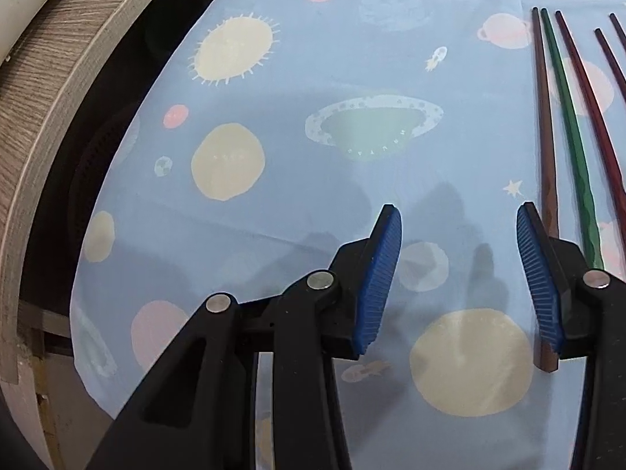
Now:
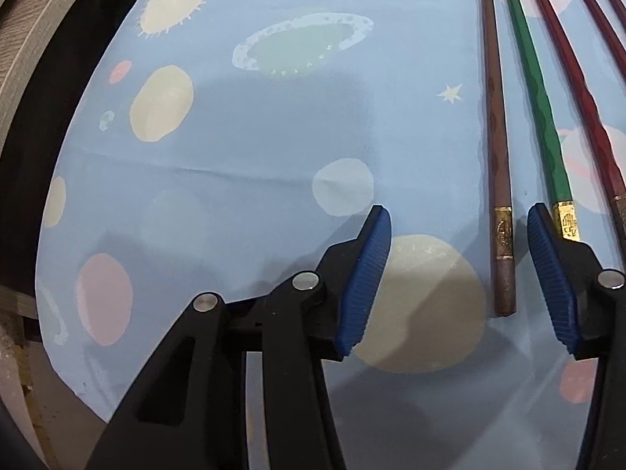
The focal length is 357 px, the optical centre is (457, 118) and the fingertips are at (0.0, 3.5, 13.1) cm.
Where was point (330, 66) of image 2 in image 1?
[404, 152]
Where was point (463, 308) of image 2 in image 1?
[511, 366]
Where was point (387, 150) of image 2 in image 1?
[459, 237]
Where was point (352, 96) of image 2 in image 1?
[427, 184]
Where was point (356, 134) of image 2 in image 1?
[431, 221]
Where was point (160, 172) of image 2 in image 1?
[231, 234]
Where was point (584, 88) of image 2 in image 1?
[620, 186]
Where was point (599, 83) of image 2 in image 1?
out of view
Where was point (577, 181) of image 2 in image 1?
[610, 268]
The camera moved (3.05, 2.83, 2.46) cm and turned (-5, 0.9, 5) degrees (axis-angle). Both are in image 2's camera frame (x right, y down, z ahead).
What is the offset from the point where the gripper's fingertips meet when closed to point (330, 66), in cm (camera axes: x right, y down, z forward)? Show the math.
Same point in image 1: (404, 152)
Lens distortion: too large to triangulate
Estimated depth ≈ 15.8 cm
Right of the camera ≈ -5.9 cm
Down from the camera ≈ -2.4 cm
From the fingertips = (right, down, depth) - fingertips = (-5.9, -2.4, 15.8) - (0.0, 3.5, 13.1) = (-5.9, -5.9, 2.7) cm
Between the fingers? no
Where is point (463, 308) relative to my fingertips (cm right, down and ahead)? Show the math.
Same point in image 1: (511, 366)
Lens distortion: too large to triangulate
Estimated depth ≈ 11.1 cm
Right of the camera ≈ 0.2 cm
Down from the camera ≈ 6.6 cm
From the fingertips = (right, down, depth) - fingertips = (0.2, 6.6, 11.1) - (0.0, 3.5, 13.1) = (0.2, 3.1, -2.0) cm
Between the fingers? no
